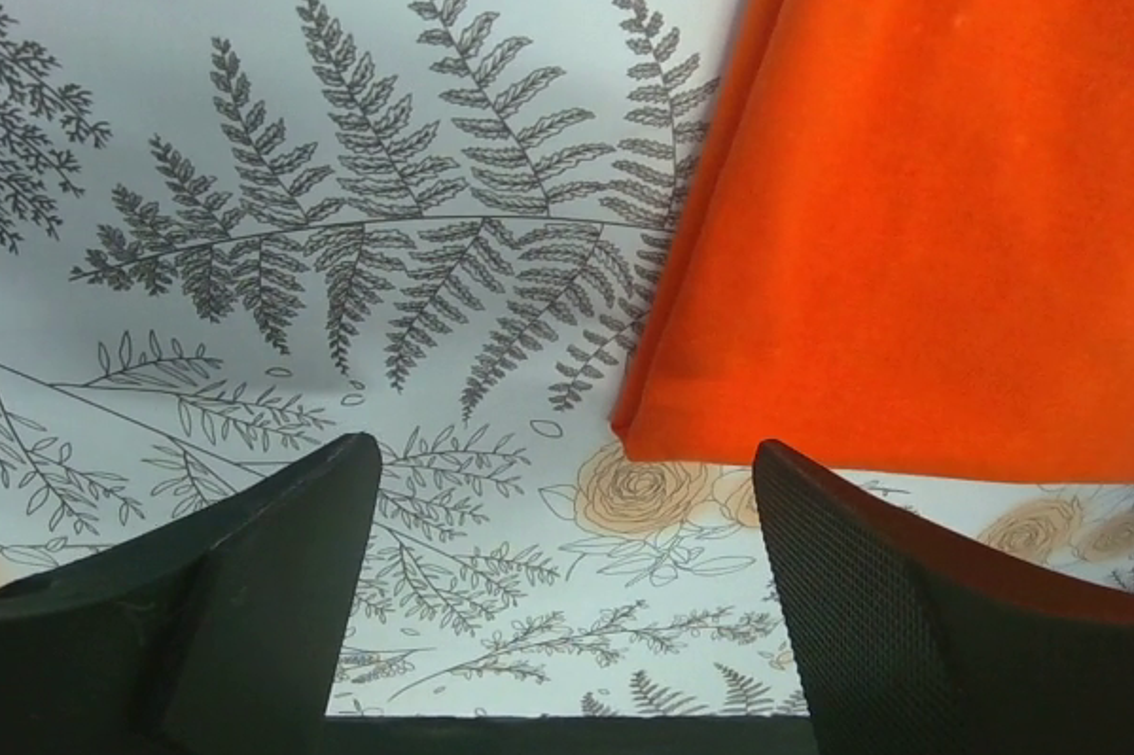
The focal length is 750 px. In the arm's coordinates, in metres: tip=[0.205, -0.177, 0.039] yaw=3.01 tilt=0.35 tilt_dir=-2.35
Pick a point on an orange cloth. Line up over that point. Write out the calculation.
Orange cloth: pixel (924, 275)
Spot straight below the gripper: (535, 378)
Error right in the image ~ 0.089 m
Error up in the image ~ 0.020 m
Image right, in the arm's axes = (cos(yaw), sin(yaw)) = (cos(3.01), sin(3.01)) = (-0.991, 0.131)
Image up, in the arm's axes = (-sin(yaw), cos(yaw)) = (-0.131, -0.991)
Move = error right * image right + error up * image up = 0.089 * (-0.991, 0.131) + 0.020 * (-0.131, -0.991) = (-0.091, -0.008) m
Target = tip + move = (0.205, -0.177) + (-0.091, -0.008) = (0.114, -0.185) m
Length of the move = sqrt((-0.091)**2 + (-0.008)**2) = 0.091 m
Lined up already (within 0.02 m)? 0.091 >= 0.02, so no
